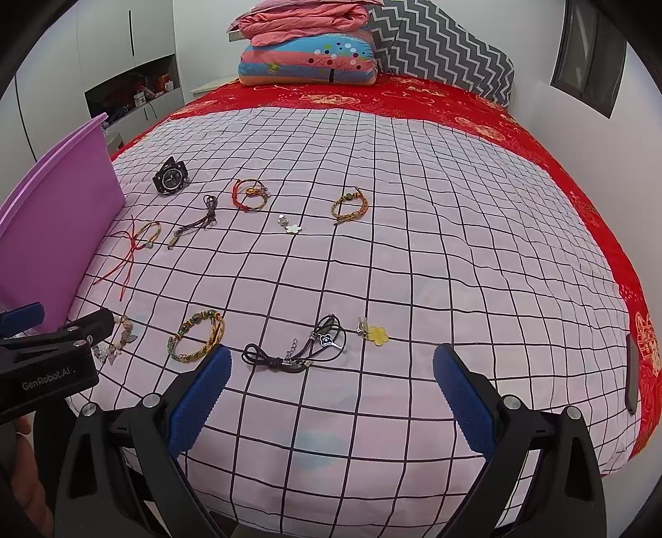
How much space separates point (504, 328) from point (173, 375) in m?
0.347

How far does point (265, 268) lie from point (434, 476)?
0.265m

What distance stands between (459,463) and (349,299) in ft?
0.635

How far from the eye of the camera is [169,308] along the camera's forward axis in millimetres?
237

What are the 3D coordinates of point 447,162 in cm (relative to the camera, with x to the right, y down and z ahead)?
(24.3, -25.4, 46.0)

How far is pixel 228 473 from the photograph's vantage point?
0.152 metres

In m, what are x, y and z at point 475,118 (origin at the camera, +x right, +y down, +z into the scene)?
(0.615, -0.706, 0.800)

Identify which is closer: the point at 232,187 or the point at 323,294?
the point at 323,294

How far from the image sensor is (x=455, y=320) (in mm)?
244

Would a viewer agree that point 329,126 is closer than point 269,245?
No

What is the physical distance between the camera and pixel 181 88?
4.916 feet

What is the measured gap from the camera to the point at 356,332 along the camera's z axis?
9.21 inches

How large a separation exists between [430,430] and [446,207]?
1.024ft

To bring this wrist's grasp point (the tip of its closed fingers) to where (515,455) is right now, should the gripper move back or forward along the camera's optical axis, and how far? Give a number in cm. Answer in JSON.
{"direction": "back", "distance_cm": 8.9}

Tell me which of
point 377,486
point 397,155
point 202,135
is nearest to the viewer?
point 377,486

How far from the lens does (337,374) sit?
0.209 meters

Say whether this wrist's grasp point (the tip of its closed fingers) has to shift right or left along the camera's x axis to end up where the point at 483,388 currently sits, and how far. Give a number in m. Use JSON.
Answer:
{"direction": "right", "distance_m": 0.051}

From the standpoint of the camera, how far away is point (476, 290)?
267 mm

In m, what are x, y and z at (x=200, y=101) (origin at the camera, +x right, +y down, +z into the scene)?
(-0.597, -0.817, 0.814)

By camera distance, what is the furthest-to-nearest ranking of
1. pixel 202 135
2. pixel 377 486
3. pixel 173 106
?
pixel 173 106
pixel 202 135
pixel 377 486

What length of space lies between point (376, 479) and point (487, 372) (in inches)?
5.72

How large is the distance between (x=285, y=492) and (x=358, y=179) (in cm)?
41.4

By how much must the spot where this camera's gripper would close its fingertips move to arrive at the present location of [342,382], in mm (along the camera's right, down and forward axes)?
(7, 49, 76)

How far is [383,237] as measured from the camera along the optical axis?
307 millimetres

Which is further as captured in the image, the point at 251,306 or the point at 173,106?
the point at 173,106

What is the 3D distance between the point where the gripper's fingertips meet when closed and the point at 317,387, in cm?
9.0

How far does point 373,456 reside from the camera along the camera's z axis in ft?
0.551
